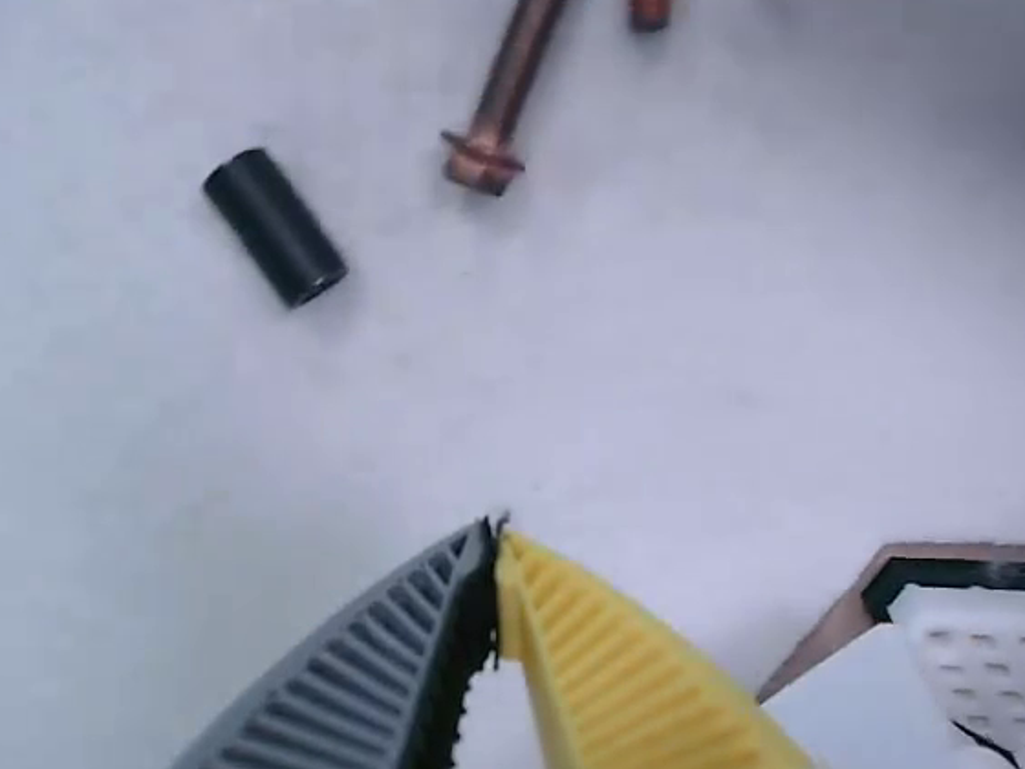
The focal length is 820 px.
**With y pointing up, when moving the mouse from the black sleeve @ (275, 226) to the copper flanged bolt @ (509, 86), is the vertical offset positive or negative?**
positive

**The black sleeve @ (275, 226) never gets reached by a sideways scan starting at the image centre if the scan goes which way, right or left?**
right

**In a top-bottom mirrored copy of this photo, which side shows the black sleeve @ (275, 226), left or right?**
left

